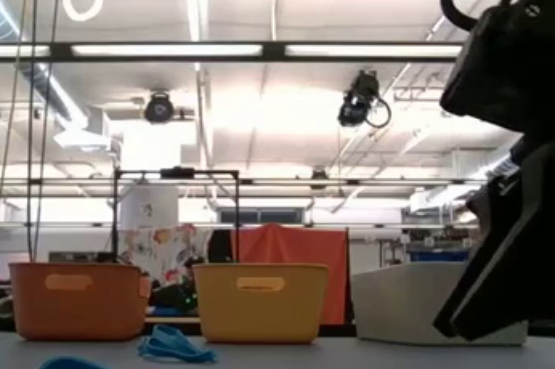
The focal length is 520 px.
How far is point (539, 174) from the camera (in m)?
0.20
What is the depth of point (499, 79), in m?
0.22
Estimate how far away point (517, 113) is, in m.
0.24
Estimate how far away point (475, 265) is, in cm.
25.0
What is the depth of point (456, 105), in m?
0.26
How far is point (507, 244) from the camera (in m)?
0.21
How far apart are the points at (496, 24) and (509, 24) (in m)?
0.007
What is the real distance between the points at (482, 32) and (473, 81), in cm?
2.1
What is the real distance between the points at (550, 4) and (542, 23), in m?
0.008
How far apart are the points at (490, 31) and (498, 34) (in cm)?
0.3
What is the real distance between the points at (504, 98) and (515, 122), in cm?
2.3
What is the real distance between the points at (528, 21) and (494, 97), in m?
0.04
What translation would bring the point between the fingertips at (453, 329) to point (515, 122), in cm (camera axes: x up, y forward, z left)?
9.7, 2.0, -3.9
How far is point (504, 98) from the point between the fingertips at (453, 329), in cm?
10.7
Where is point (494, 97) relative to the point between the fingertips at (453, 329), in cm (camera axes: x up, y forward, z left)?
10.5, 0.6, -2.2
